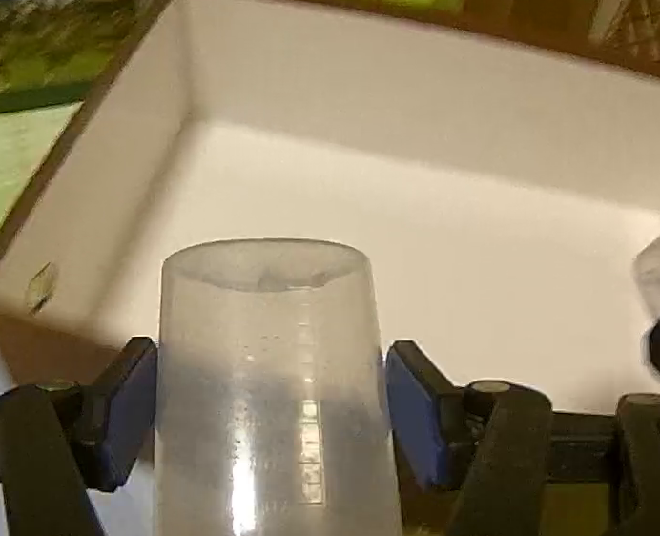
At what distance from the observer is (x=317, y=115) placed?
1.463 feet

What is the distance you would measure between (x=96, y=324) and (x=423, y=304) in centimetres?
17.9

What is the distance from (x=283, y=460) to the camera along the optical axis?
12.6cm

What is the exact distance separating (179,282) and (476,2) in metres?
0.76

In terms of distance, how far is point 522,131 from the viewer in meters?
0.42

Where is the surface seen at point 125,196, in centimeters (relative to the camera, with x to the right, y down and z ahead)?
(-11.3, -3.8, 38.0)

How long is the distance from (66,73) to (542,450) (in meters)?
0.45

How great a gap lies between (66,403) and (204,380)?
0.04 m

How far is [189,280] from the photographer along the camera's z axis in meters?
0.15

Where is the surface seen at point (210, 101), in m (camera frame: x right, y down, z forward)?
(-0.079, -0.109, 0.454)

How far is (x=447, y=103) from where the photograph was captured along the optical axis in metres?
0.42

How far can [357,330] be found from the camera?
5.64 inches

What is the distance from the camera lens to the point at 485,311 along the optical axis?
0.40 metres

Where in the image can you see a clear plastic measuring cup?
(271,368)

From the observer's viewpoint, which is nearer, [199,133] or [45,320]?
[45,320]

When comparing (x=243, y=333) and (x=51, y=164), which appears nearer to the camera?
(x=243, y=333)

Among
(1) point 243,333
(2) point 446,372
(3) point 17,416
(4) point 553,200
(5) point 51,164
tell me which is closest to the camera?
(3) point 17,416

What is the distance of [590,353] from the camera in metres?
0.38

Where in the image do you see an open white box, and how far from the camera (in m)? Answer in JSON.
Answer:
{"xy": [485, 167], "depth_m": 0.451}
